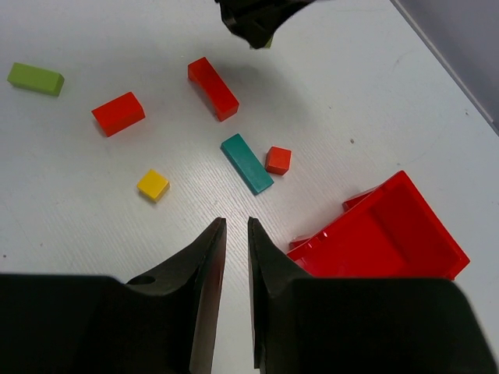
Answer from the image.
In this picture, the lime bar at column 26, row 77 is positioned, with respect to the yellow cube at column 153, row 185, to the left.
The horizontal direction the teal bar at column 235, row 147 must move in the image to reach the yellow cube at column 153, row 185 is left.
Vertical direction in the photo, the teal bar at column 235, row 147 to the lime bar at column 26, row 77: up.
